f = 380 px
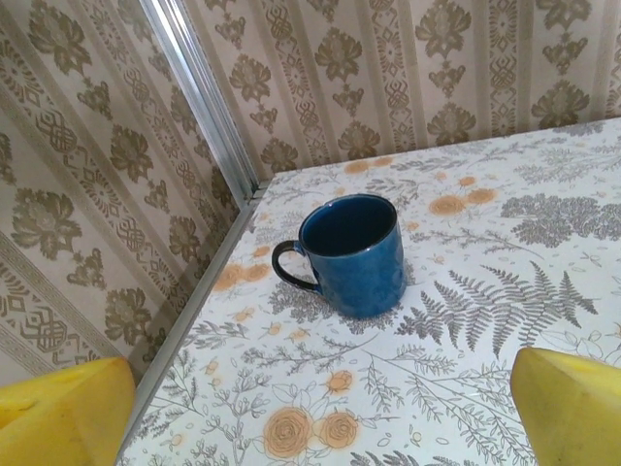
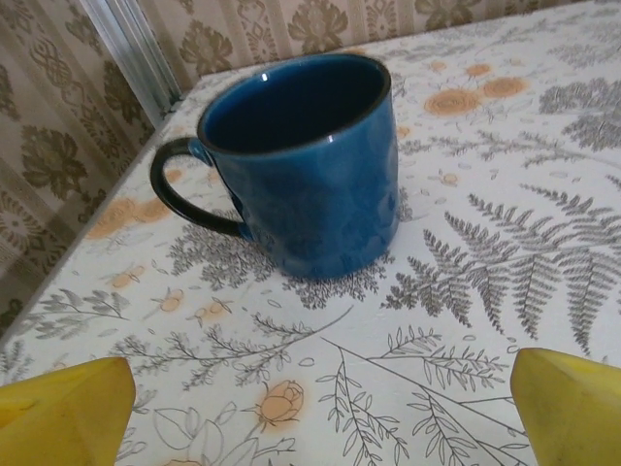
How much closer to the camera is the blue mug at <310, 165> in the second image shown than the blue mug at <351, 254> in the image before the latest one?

6 inches

